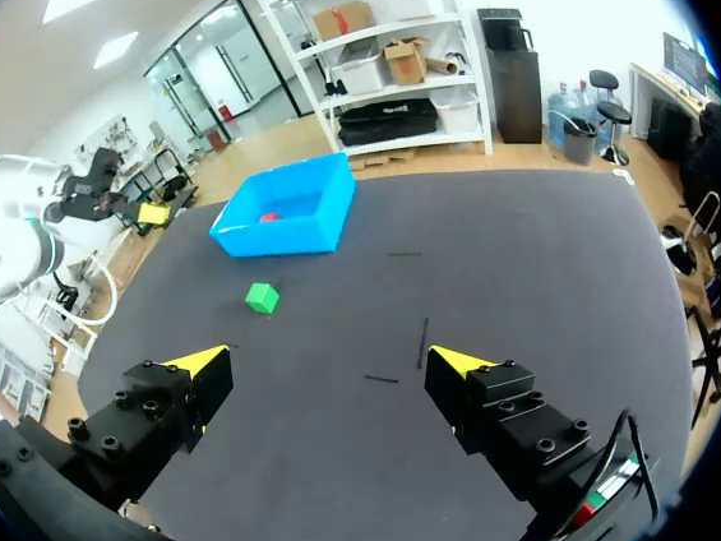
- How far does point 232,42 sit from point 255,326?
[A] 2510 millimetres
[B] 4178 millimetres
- B
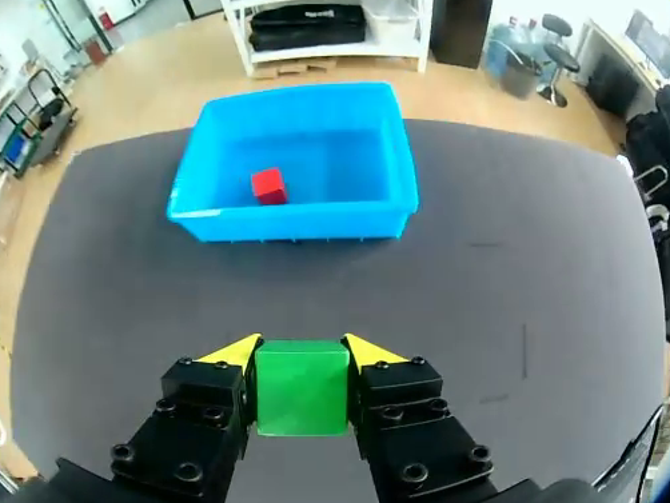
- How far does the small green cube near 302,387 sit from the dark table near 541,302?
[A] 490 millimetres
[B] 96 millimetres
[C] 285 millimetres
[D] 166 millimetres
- C
